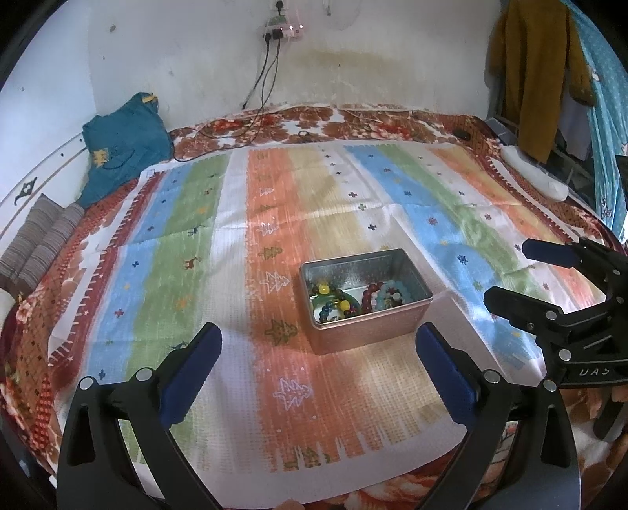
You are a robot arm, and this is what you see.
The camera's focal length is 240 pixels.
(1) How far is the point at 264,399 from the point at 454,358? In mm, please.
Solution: 213
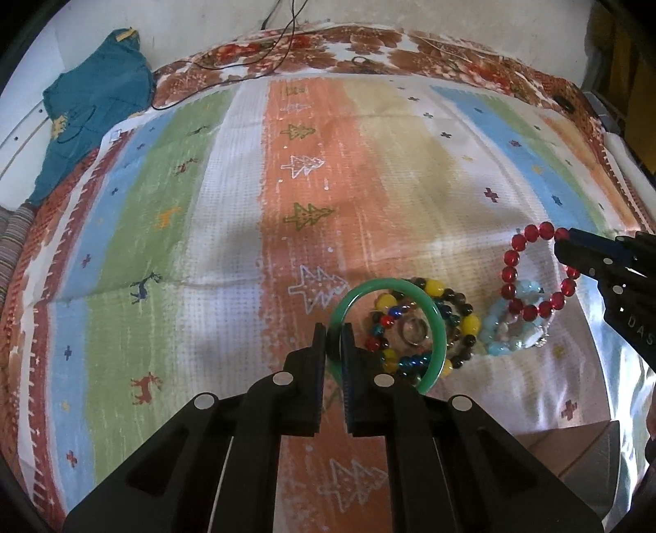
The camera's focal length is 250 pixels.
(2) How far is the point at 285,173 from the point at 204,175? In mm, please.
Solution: 90
